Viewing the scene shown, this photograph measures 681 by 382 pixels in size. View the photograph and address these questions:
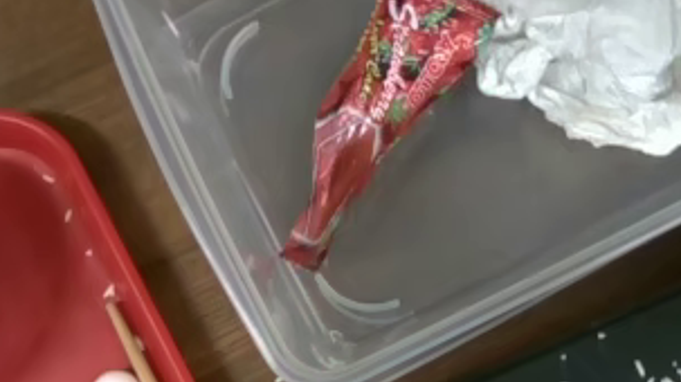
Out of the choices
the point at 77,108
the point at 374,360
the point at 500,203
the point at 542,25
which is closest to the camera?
the point at 374,360

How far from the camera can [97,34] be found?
0.351 m

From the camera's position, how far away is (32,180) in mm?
334

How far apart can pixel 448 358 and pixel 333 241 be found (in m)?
0.070

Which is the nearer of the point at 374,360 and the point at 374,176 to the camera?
the point at 374,360

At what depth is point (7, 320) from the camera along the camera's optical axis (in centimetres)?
32.2

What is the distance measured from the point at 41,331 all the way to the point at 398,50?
199 mm

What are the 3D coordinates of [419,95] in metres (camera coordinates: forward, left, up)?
(0.314, -0.034, 0.041)

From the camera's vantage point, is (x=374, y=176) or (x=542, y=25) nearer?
(x=542, y=25)

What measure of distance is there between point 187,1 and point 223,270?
0.157 m

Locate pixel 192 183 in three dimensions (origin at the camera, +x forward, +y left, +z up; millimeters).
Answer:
(224, 45, 2)

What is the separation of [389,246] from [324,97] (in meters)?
0.073

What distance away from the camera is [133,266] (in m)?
0.309

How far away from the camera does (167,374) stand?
0.306 metres

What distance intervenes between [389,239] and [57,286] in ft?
0.489

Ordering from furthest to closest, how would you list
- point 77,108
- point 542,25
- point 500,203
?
point 77,108, point 500,203, point 542,25

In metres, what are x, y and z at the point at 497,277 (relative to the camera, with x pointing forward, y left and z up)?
(0.314, -0.068, -0.038)

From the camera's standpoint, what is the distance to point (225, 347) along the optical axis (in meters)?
0.317

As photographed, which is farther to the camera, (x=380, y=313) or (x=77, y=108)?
(x=77, y=108)

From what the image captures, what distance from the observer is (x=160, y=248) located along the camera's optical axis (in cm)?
32.8

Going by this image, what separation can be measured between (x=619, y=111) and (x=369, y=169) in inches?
4.29

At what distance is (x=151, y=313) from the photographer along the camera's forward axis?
0.304 meters

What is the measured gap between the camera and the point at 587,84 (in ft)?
0.951
